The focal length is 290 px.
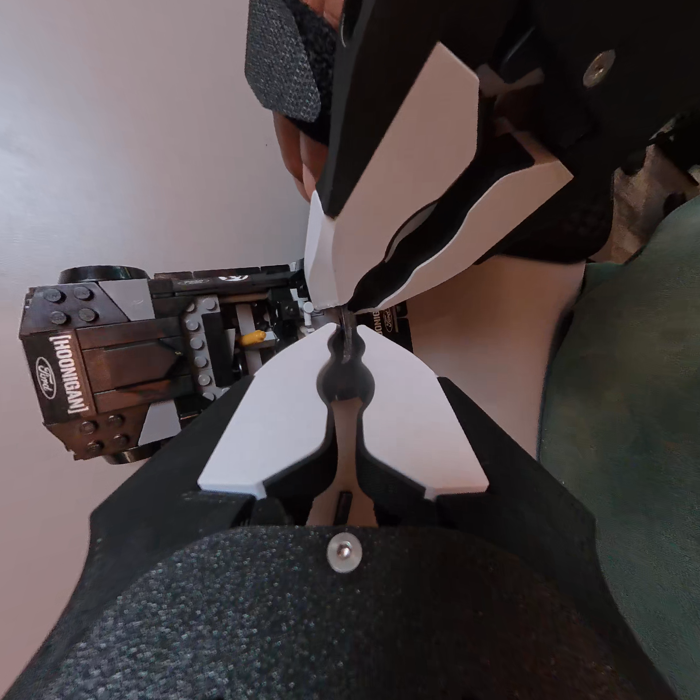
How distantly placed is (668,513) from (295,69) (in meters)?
0.289

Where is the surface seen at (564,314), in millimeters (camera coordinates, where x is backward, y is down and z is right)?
(-273, -33, 199)

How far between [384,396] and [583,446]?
8.92 inches

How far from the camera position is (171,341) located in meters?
0.117

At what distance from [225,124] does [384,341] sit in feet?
0.467

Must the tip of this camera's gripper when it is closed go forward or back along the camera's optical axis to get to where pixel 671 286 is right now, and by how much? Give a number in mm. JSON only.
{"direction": "forward", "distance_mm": 56}

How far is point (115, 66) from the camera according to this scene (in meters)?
0.132

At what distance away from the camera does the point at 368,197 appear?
79 millimetres

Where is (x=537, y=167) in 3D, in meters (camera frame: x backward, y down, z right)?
(-0.083, -0.051, 0.053)

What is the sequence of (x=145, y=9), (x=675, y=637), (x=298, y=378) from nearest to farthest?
(x=298, y=378) → (x=145, y=9) → (x=675, y=637)

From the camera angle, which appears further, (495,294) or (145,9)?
(495,294)

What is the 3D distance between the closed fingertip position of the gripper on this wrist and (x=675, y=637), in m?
0.257

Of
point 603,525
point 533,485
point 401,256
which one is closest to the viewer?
point 533,485

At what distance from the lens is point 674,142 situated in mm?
1744

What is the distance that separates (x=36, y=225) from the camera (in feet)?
0.405

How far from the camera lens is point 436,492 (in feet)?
0.205

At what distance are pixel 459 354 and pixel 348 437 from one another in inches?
4.13

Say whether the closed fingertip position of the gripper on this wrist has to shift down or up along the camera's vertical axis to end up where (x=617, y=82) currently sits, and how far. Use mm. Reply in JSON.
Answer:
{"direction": "up", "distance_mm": 50}

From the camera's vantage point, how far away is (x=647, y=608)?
0.183m

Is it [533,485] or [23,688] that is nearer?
[23,688]

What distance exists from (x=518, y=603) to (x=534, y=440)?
261mm

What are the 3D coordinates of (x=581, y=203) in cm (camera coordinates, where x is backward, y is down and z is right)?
(-24.3, -12.1, 19.1)

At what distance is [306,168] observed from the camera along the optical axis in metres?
0.098

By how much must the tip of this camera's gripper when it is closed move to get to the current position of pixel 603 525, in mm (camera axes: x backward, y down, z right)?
(-65, 134, 182)

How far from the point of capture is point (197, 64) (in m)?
0.146

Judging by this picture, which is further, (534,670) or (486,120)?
(486,120)

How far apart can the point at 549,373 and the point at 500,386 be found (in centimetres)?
6.3
